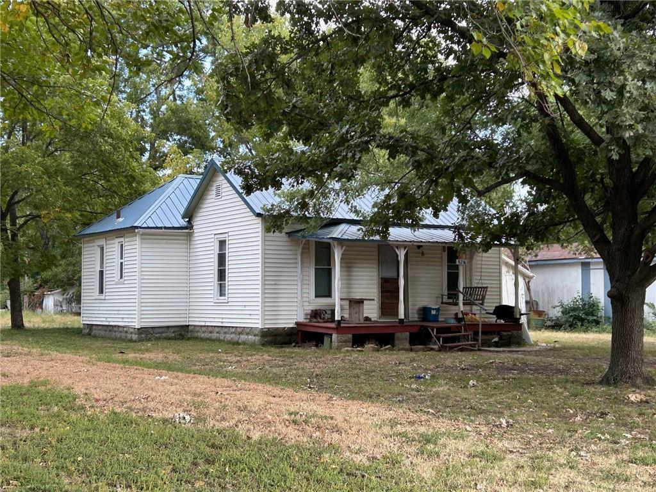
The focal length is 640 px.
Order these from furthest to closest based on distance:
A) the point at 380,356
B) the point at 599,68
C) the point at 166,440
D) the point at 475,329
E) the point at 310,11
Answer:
the point at 475,329
the point at 380,356
the point at 310,11
the point at 599,68
the point at 166,440

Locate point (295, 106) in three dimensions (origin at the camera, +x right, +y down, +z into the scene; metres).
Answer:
(-0.53, -2.26, 10.41)

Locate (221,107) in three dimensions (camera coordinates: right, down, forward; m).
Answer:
(-1.57, -2.05, 9.52)

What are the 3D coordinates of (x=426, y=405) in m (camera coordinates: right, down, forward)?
(1.30, 2.11, 8.53)

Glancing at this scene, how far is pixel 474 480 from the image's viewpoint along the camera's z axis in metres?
5.07

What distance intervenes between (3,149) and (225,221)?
8.95 metres

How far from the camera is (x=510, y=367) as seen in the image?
1314 centimetres

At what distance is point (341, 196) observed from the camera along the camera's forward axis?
17031 millimetres

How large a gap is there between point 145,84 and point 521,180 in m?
26.4

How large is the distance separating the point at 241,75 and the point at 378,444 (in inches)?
218

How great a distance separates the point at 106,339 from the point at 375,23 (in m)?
14.3

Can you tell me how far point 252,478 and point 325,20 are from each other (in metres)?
6.65

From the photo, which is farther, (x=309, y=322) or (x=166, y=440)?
(x=309, y=322)

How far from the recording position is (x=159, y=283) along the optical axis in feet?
65.0

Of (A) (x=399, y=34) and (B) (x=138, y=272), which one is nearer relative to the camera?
(A) (x=399, y=34)

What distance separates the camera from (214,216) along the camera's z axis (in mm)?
19219

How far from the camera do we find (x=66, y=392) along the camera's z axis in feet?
27.9

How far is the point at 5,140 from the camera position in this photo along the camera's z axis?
22.6 m

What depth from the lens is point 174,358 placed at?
46.0 feet

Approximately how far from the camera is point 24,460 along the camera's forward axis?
5.32 m

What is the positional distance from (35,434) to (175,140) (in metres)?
34.4

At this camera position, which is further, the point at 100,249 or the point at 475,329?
the point at 100,249

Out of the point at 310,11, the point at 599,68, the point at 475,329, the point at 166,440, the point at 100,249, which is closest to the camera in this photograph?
the point at 166,440
